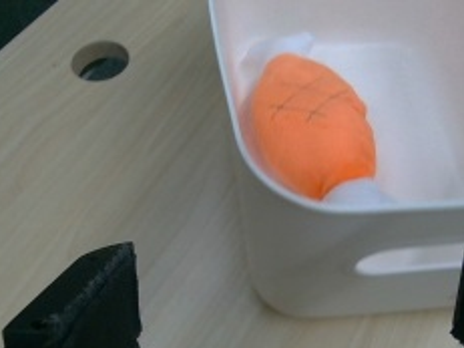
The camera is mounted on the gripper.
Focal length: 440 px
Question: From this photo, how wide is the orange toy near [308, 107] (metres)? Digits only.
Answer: 0.07

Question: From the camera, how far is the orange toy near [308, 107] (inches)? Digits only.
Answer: 11

